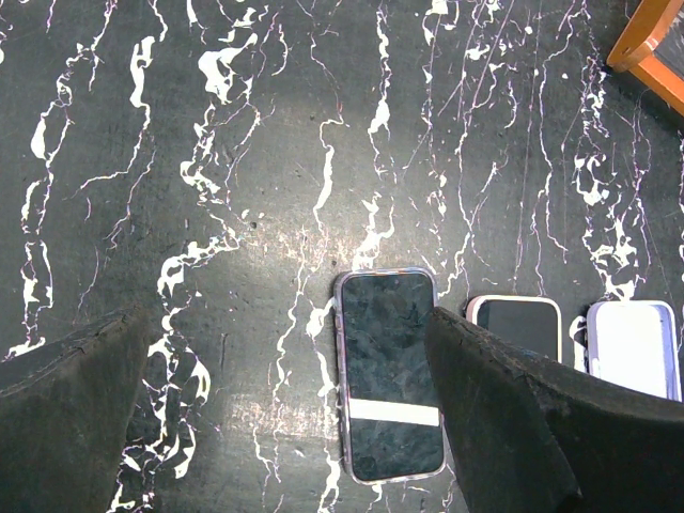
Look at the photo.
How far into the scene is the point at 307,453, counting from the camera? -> 32.2 centimeters
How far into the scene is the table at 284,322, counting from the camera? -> 32.5 centimeters
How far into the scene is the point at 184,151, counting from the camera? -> 31.4 centimeters
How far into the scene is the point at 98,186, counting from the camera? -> 29.7 centimeters
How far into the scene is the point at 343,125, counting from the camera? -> 34.8 centimeters
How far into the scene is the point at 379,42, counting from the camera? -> 36.1 centimeters
